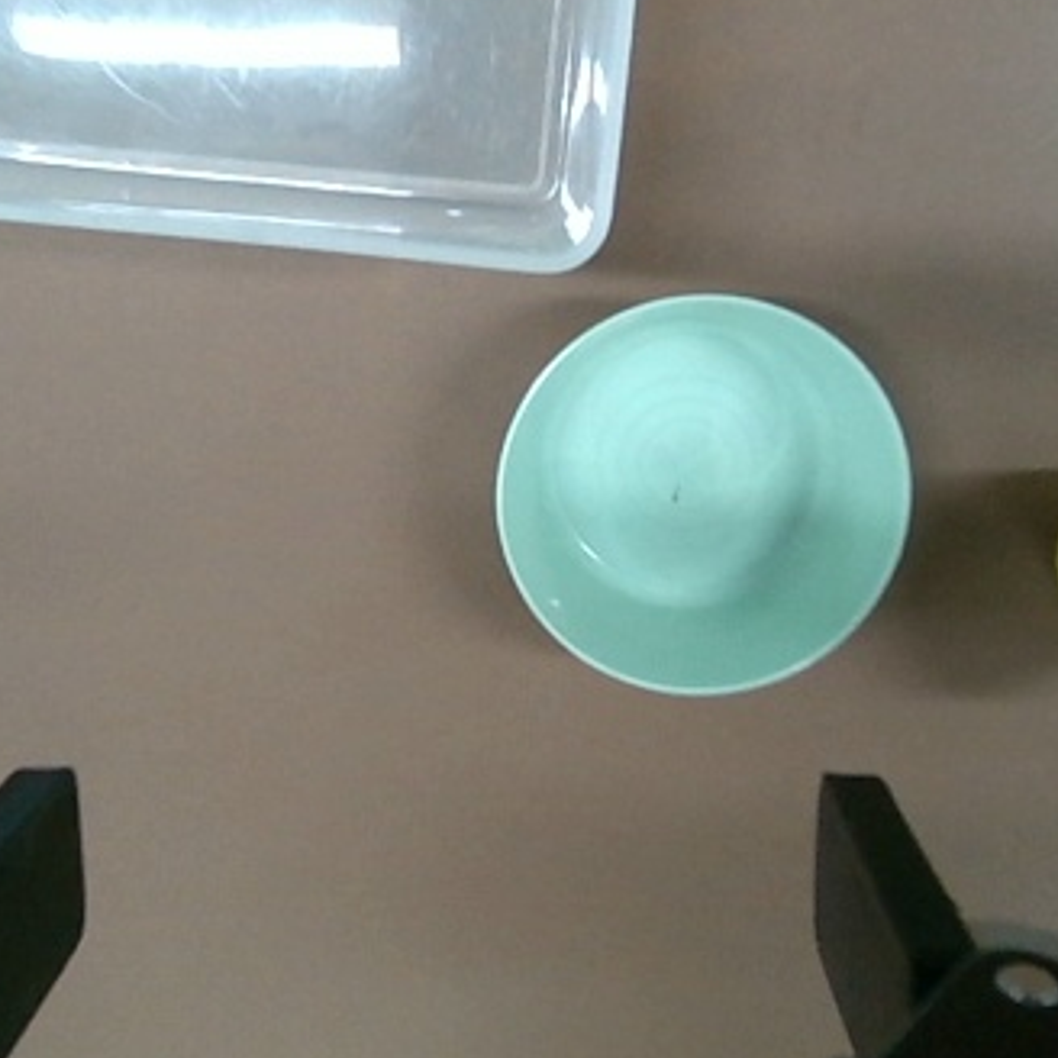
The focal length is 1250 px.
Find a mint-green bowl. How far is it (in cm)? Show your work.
Position in the image: (704, 459)
Edges: (498, 493), (908, 493)
Span in pixels = 908 − 498 = 410 px
True span ≈ 12.2 cm
Depth = focal length × true span ÷ span in pixels = 1250 × 12.2 ÷ 410 = 37.2 cm
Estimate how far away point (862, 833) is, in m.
0.13
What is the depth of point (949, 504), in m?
0.41
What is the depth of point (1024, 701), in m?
0.42
